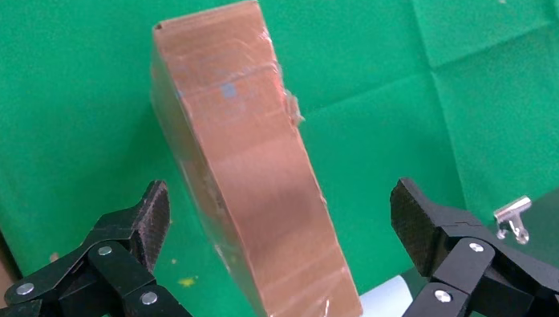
box position in the image	(245, 159)
spatial distance the point at (285, 203) to the point at (148, 91)	28 centimeters
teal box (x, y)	not in frame
depth at the point at (557, 197)	67 centimeters
